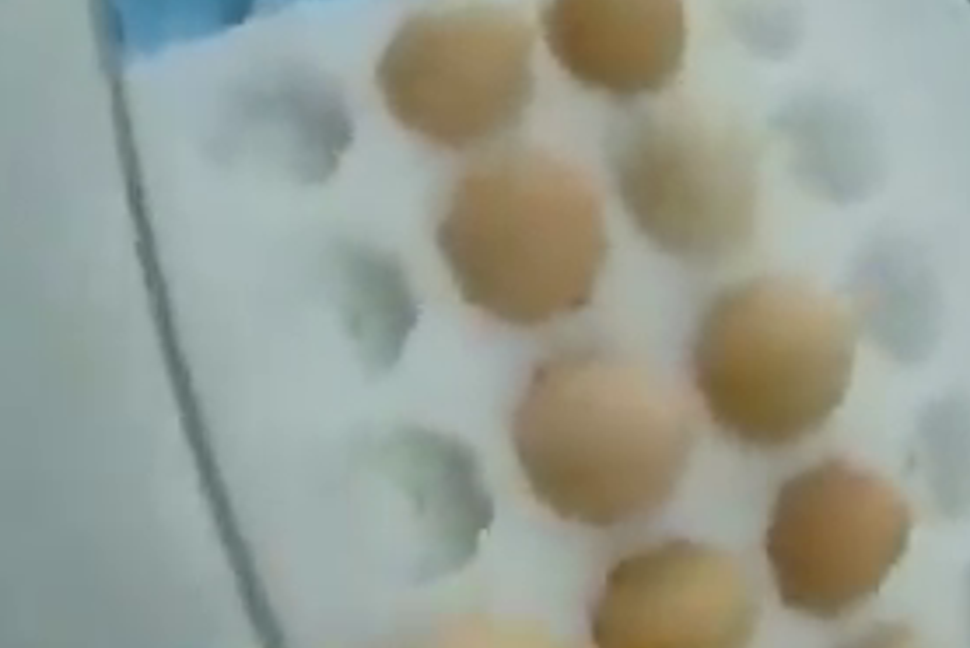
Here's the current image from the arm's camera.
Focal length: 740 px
breadth of the smooth tan egg near (607, 429): 42 mm
depth of the smooth tan egg near (607, 429): 169 mm
